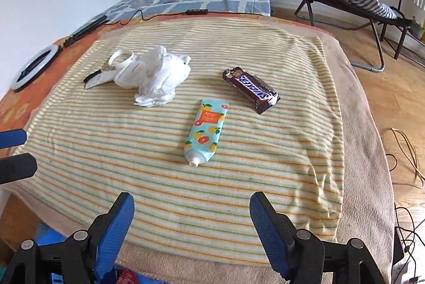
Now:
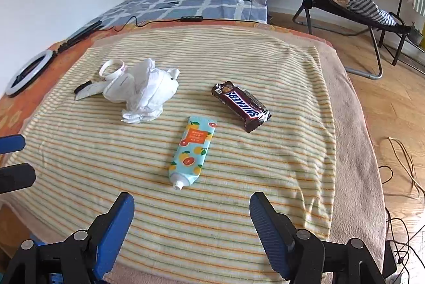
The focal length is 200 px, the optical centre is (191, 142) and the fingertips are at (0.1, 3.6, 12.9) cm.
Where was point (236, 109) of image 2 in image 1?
[247, 92]
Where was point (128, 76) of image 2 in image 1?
[140, 63]
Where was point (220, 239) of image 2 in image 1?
[237, 215]
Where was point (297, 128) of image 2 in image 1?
[305, 110]
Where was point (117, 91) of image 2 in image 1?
[128, 77]
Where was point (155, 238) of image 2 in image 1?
[171, 216]
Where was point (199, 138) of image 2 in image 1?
[212, 118]
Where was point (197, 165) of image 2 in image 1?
[212, 143]
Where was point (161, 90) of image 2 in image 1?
[174, 74]
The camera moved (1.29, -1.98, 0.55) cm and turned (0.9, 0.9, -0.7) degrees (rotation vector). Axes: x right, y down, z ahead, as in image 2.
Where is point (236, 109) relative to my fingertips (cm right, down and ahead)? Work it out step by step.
Same point in image 1: (247, 92)
Lens distortion: too large to triangulate
Depth by eye ≈ 24.8 cm
Right of the camera = (x − centre x) × depth ÷ focal length = (236 − 191) × 24.8 ÷ 200 = 5.6 cm
Down from the camera = (y − centre y) × depth ÷ focal length = (109 − 142) × 24.8 ÷ 200 = -4.1 cm
Offset = (right, down, depth) − fingertips = (5.6, -4.1, 24.8) − (0.1, 3.6, 12.9) = (5.5, -7.7, 11.9) cm
Between the fingers? no
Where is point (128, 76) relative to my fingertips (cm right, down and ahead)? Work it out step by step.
Same point in image 1: (140, 63)
Lens distortion: small
Without the rotation = (140, 63) rotated by (-0.9, -0.9, 0.7) degrees = (138, 66)
Disparity in x = 138 − 128 = 10 px
Pixels from centre = 138 − 191 = -53 px
Depth = (focal length × move right − pixels from centre × move ahead) ÷ disparity = (200 × 1.29 − (-53) × 0.55) ÷ 10 = (258 − (-29.15)) ÷ 10 = 287.15 ÷ 10 = 28.7 cm
Right of the camera ≈ -9.7 cm
Down from the camera ≈ -10.2 cm
Offset = (right, down, depth) − fingertips = (-9.7, -10.2, 28.7) − (0.1, 3.6, 12.9) = (-9.8, -13.8, 15.8) cm
Between the fingers? no
